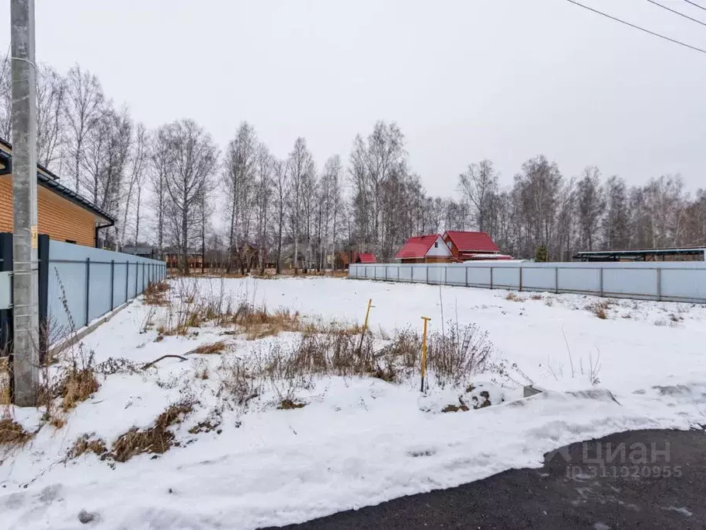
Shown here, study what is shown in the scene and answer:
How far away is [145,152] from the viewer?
3567cm

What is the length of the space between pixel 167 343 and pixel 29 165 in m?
4.38

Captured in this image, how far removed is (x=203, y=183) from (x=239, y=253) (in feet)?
27.9

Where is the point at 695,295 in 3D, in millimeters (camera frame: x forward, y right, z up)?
(14207, 13569, -1215)

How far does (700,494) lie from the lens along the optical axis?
8.76 ft

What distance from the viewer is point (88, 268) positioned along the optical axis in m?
8.33

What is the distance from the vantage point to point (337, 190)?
154ft

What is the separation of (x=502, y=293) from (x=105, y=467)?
21.0 meters

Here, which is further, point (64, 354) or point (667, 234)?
point (667, 234)

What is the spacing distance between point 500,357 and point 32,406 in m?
6.65

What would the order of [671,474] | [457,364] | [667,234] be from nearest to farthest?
[671,474]
[457,364]
[667,234]

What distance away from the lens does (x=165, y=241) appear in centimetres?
3932

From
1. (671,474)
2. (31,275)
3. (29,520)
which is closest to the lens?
(29,520)

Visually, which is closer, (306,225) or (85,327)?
(85,327)

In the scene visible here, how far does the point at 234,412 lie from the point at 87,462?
1.20 m

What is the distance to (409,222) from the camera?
49.6m

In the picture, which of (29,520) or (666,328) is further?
(666,328)

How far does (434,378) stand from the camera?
16.5ft

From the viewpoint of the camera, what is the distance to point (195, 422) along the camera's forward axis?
138 inches

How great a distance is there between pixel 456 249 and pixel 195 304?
37.3 meters

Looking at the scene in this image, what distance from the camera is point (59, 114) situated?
1070 inches

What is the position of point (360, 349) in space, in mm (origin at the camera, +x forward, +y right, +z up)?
(5760, 130, -1312)

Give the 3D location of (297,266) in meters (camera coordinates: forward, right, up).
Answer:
(44.21, -6.56, -0.23)
